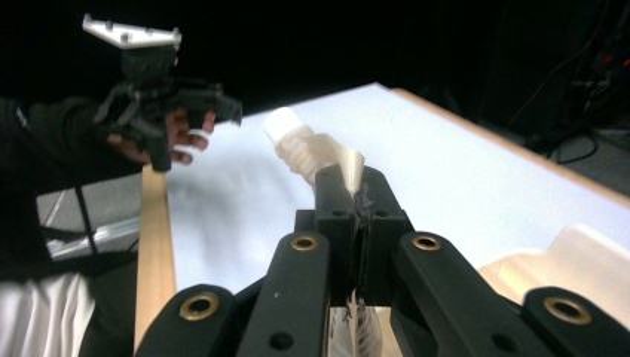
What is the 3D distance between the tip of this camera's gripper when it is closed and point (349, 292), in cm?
3.6

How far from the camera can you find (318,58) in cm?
129.9

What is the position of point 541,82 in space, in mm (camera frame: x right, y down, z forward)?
(982, -413, 1386)

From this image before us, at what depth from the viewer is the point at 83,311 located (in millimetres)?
378

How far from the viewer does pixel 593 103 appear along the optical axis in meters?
1.588

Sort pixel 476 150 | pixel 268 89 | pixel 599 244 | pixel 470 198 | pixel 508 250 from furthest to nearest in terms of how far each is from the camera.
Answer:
pixel 268 89 > pixel 476 150 > pixel 470 198 > pixel 508 250 > pixel 599 244

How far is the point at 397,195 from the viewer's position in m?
0.435

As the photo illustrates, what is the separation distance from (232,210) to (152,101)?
0.173 m

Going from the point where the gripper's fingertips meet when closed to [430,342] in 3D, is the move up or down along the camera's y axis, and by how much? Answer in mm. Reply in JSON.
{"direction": "down", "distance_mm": 27}

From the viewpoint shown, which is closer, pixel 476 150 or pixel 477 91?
pixel 476 150

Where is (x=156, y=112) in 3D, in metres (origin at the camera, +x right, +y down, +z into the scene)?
(-0.169, -0.071, 0.346)

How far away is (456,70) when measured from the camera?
1.590m

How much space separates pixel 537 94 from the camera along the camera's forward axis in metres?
1.418

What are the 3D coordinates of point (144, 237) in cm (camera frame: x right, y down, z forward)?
(-22.9, 8.0, 43.4)

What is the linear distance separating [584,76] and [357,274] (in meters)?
1.960

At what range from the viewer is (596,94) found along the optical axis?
61.72 inches

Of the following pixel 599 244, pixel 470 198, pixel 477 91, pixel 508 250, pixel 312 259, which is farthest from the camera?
pixel 477 91

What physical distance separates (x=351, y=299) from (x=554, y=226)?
380mm

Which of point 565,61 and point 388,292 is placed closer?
point 388,292

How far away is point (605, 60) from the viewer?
1549 millimetres

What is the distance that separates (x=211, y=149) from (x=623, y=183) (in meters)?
1.693

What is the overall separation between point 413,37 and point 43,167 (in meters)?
1.454

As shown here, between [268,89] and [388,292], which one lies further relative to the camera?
[268,89]

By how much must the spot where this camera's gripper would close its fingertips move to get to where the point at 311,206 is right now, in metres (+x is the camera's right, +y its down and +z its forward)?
(-0.013, 0.031, 0.324)

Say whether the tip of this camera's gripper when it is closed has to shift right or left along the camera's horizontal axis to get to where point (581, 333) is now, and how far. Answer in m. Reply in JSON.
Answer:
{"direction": "right", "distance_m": 0.032}

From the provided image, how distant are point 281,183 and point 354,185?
39.3cm

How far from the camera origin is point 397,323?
7.5 centimetres
